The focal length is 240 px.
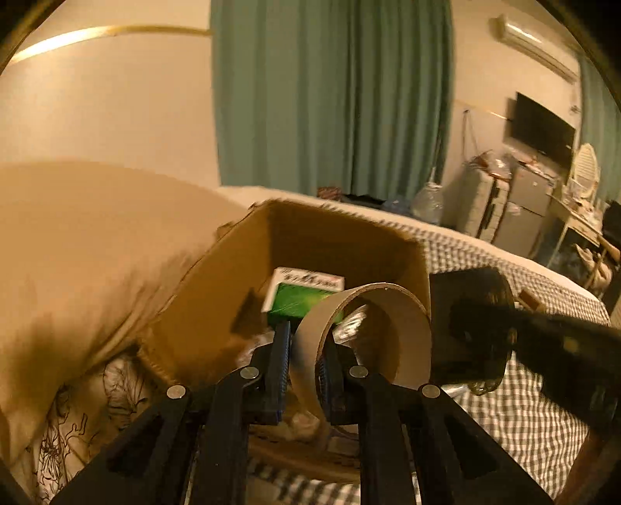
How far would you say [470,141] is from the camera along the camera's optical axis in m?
1.373

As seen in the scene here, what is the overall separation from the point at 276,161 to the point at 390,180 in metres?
1.309

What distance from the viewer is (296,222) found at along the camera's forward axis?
30.3cm

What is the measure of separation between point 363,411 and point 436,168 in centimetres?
215.2

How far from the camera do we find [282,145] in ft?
3.481

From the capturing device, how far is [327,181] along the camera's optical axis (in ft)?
6.133

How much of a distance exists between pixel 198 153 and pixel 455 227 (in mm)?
1961

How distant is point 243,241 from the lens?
0.858 ft

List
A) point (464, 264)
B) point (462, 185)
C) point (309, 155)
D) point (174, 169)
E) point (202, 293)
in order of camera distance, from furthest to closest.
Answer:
point (462, 185)
point (309, 155)
point (174, 169)
point (464, 264)
point (202, 293)

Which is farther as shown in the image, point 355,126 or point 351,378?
point 355,126

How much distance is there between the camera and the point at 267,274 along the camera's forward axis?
33.8cm

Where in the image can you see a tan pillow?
(97, 241)

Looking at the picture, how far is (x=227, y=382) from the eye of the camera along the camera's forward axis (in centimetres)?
7.0

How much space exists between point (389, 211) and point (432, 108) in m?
1.007

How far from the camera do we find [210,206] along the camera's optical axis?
0.978ft

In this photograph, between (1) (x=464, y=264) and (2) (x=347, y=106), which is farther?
(2) (x=347, y=106)

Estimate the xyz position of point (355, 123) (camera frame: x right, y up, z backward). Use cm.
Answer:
(47.0, 122.7, -177.5)

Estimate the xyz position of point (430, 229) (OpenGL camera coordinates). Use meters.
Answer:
(0.311, 0.084, -0.510)

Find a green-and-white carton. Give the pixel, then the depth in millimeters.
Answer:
[307, 295], 254 millimeters
